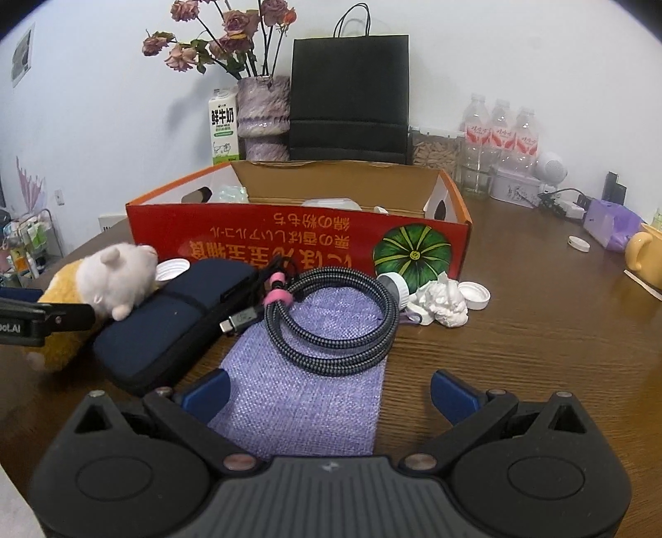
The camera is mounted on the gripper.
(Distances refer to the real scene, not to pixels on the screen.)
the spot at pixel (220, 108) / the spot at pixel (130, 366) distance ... 0.714 meters
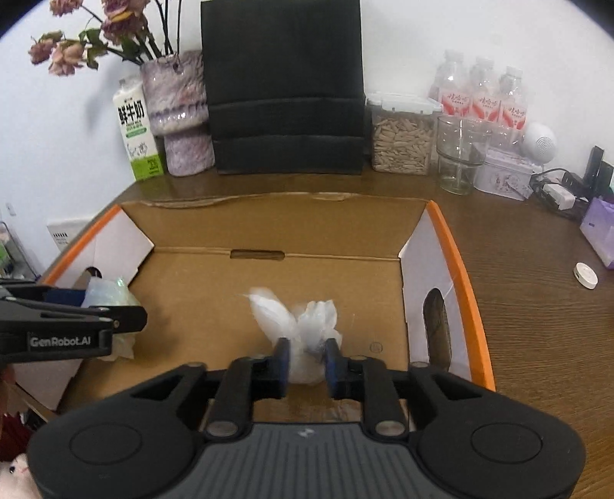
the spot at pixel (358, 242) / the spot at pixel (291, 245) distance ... 0.065 meters
